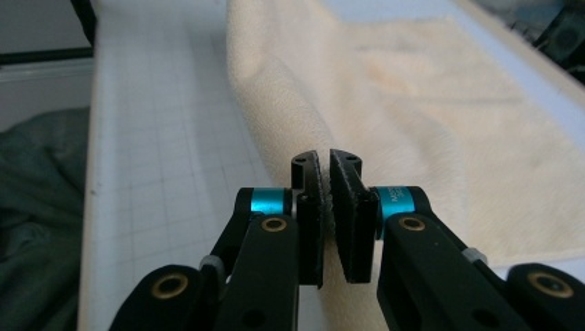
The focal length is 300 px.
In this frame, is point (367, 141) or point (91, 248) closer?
point (91, 248)

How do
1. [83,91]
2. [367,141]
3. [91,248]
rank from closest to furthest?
[91,248] < [367,141] < [83,91]

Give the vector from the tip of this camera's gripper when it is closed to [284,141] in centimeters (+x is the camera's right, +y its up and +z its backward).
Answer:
(-1.3, 1.9, -5.0)

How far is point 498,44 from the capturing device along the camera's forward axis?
1.415ft

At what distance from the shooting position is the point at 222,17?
40.0cm

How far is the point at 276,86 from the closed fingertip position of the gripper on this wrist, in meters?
0.083

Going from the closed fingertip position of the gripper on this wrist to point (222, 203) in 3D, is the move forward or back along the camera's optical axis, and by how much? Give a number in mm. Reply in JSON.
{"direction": "forward", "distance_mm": 121}

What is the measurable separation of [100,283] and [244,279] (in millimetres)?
187

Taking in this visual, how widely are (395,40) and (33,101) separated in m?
1.360

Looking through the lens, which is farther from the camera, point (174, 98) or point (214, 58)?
point (214, 58)

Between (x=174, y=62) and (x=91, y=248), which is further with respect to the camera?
(x=174, y=62)

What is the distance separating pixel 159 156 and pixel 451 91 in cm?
32.4

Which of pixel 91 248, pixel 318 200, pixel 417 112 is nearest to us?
pixel 318 200

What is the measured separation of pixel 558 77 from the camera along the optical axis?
39.4cm

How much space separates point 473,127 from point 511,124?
4.7cm

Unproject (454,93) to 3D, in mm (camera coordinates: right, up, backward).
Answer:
(190, 84, -349)

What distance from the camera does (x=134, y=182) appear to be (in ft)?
0.776

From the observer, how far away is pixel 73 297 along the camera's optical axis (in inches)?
10.38

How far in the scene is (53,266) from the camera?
27.1 centimetres

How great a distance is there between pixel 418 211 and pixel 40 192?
0.363 m

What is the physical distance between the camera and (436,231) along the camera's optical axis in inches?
2.64

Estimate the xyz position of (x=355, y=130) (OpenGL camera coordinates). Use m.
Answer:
(0.059, 0.032, -0.280)

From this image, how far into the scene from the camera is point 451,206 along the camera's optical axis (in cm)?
24.6

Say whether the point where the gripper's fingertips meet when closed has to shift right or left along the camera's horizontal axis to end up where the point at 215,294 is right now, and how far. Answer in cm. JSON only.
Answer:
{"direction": "left", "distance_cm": 2.5}

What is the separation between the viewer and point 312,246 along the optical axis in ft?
0.265

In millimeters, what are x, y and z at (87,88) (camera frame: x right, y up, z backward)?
(-836, 312, -1217)

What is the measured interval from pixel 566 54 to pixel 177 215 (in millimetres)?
1790
